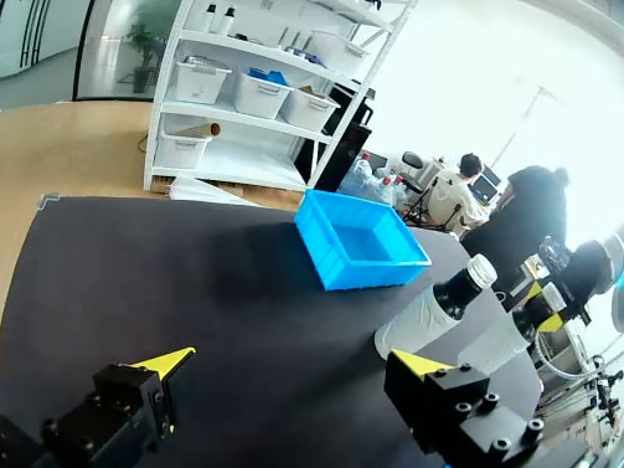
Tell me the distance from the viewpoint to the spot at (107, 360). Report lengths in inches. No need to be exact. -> 7 inches
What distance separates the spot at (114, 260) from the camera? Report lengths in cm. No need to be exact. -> 26 centimeters
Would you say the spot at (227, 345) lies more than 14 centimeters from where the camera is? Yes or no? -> yes
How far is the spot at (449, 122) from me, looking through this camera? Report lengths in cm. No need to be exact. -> 226 centimeters
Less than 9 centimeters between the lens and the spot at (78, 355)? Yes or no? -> no
